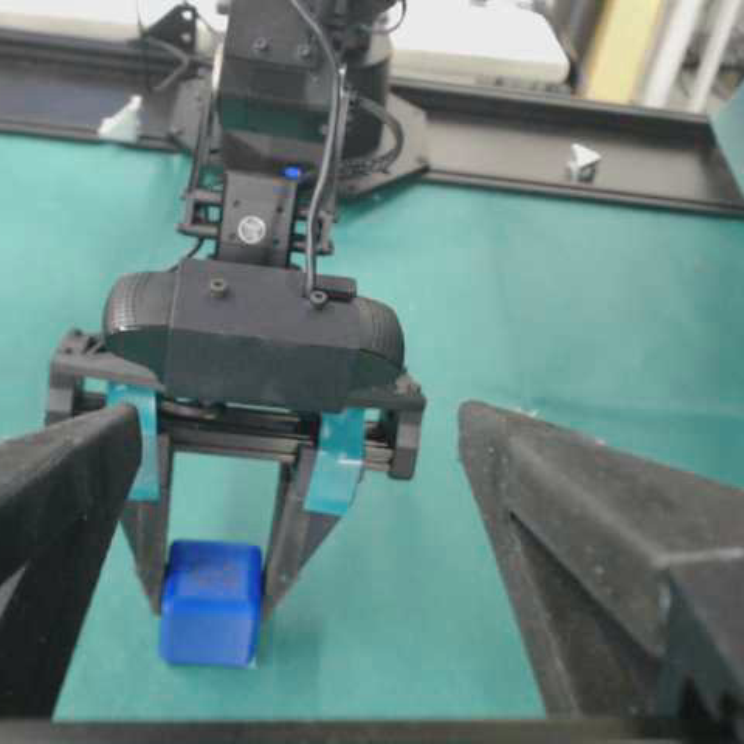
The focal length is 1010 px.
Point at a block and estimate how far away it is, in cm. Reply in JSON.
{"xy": [213, 603], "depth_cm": 41.3}
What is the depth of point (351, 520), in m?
0.519
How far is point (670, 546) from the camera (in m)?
0.084
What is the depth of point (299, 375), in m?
0.286
